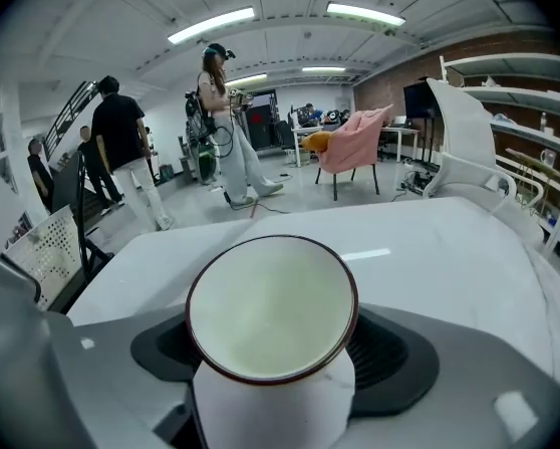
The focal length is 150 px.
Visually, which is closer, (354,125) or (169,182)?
(354,125)

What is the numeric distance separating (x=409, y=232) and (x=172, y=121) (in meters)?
5.025

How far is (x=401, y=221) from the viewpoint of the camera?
241 mm

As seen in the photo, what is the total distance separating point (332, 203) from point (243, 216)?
0.833 metres

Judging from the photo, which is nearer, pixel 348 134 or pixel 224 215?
pixel 348 134

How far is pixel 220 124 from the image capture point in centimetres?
110.2

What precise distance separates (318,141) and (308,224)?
130.9 centimetres

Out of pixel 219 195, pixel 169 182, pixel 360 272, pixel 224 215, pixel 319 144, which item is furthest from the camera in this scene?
pixel 169 182

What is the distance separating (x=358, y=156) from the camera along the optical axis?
4.044 ft

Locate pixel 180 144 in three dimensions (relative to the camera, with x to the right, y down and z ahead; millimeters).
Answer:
(-2640, -2163, 3323)

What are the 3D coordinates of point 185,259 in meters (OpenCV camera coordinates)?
(-0.165, 0.061, 0.234)

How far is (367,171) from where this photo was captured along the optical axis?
7.073ft

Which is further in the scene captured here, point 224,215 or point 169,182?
point 169,182

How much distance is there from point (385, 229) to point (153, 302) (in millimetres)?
379

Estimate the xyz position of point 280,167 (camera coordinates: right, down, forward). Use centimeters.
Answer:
(1.5, -123.6, 316.0)

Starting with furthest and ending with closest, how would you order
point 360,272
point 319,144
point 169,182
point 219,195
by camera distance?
point 169,182 > point 219,195 > point 319,144 > point 360,272

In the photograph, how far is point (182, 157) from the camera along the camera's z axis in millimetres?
3408

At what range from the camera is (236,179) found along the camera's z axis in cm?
142.4

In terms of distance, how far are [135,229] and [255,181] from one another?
1775 millimetres

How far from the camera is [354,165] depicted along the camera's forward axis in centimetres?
129.3

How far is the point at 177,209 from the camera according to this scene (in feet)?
6.518

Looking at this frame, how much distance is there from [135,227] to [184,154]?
2750mm

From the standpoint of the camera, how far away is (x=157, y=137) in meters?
3.197
